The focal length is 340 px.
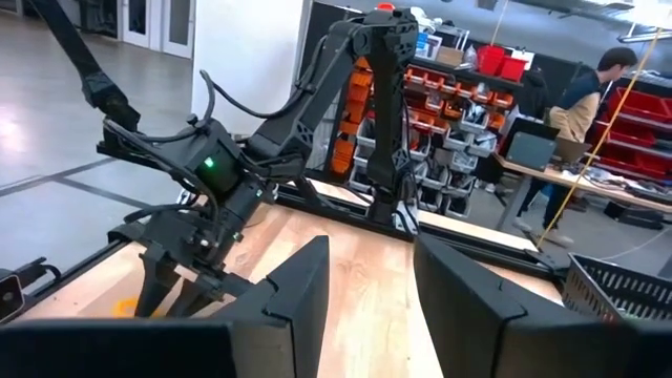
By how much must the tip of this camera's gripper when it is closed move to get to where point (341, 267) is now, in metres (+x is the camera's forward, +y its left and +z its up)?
(0.466, 0.002, -0.110)

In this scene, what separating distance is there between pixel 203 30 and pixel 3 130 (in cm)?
344.7

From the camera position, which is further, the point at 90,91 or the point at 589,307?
the point at 90,91

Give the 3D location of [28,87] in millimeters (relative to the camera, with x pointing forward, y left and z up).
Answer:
(3870, 3542, 1192)

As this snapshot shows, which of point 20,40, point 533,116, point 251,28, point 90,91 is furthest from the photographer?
point 20,40

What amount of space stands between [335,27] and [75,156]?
119.04 inches

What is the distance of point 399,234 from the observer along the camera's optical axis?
71.0 cm

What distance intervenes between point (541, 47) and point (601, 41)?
0.701 metres

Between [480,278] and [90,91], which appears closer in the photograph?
[480,278]

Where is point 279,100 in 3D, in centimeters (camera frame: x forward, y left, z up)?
(55.8, 9.4, 14.9)

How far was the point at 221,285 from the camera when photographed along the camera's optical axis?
363 mm

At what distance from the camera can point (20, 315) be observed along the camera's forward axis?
360mm

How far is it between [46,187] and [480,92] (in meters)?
2.898

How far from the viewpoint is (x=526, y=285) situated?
650 millimetres

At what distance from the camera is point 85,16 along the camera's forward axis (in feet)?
17.345

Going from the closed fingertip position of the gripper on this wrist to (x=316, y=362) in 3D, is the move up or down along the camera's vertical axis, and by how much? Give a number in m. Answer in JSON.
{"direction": "down", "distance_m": 0.025}

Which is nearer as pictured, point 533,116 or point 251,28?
point 251,28

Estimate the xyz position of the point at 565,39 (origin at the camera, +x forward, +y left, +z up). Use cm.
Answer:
(445.9, -303.1, 201.5)

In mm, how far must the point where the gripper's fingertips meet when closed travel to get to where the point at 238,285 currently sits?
299

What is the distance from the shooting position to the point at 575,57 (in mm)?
4486

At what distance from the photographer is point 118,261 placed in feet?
1.537

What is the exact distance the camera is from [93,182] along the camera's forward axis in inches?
93.88

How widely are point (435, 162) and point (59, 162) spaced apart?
2808 mm

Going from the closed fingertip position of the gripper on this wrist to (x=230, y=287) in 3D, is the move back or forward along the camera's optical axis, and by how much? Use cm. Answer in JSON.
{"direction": "forward", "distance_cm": 25.4}

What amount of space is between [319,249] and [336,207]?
0.634 m

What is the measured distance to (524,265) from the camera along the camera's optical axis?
69.5 cm

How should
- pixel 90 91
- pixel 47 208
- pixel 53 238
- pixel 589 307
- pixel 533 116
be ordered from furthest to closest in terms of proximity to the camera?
pixel 533 116 > pixel 47 208 > pixel 53 238 > pixel 90 91 > pixel 589 307
